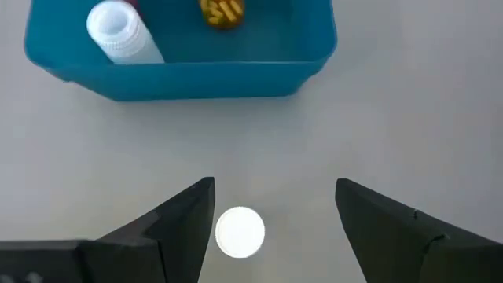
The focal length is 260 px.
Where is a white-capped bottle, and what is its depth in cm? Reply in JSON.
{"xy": [119, 32], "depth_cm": 15.0}
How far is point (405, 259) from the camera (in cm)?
6.5
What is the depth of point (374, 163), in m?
0.203
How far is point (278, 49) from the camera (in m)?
0.221
